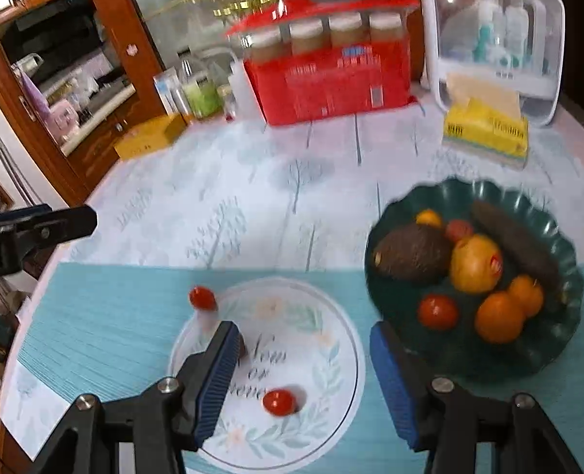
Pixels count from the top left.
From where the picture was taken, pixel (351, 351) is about 246 millimeters away.
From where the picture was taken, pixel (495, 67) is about 332 millimeters away.
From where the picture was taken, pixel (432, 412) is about 65 millimeters away.
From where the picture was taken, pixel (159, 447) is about 51 millimeters away.
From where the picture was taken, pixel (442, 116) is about 452 millimeters away.
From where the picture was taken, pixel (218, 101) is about 636 millimeters away.
